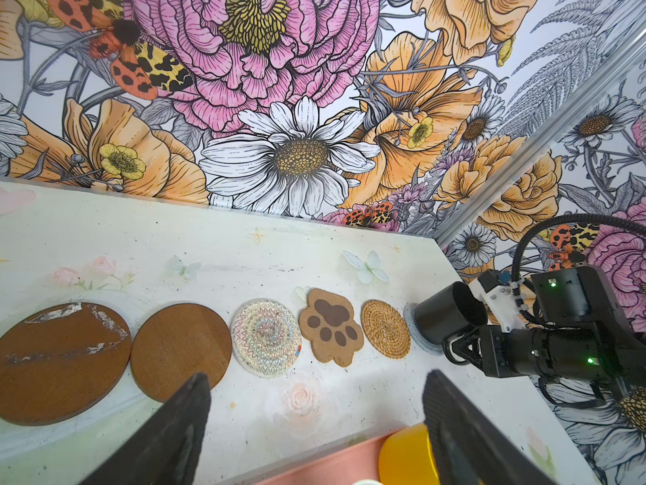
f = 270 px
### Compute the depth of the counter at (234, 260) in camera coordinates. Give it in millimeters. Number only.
450

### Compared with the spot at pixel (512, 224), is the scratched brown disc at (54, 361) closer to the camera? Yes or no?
yes

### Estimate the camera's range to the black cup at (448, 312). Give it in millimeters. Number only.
487

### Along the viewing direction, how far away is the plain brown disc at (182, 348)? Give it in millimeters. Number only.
322

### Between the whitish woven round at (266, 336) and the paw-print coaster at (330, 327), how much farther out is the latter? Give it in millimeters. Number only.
63

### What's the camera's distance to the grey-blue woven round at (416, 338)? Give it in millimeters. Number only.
531

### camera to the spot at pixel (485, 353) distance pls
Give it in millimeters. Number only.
413

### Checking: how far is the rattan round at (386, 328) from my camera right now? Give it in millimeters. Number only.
510

